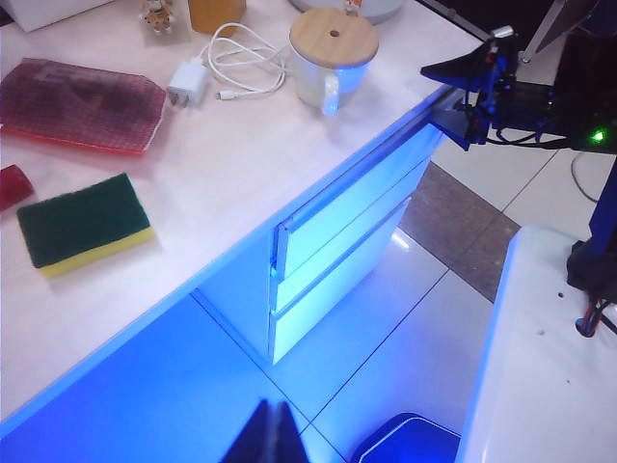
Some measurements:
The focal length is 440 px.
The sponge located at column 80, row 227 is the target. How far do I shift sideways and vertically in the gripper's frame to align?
21.0 centimeters to the left; 11.1 centimeters down
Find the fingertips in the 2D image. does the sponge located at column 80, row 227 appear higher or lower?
higher
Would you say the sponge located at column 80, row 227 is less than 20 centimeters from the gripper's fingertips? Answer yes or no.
no
